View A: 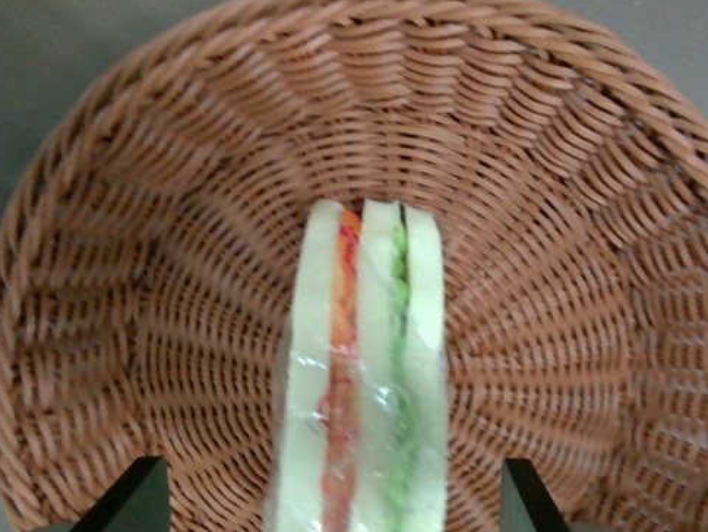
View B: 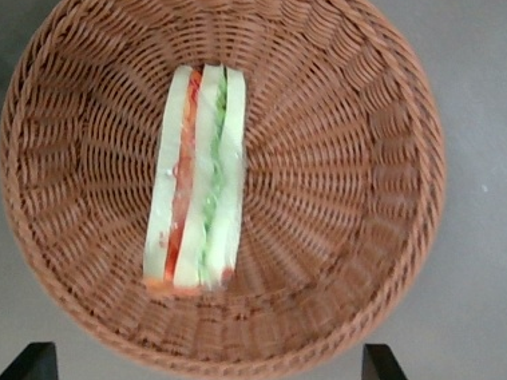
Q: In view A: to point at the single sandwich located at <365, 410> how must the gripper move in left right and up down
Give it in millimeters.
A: Right: 7mm and up: 13mm.
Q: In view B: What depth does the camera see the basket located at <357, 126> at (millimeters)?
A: 367mm.
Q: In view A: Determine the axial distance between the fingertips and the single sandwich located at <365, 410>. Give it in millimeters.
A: 9mm.
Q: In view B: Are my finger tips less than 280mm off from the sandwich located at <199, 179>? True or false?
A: True.
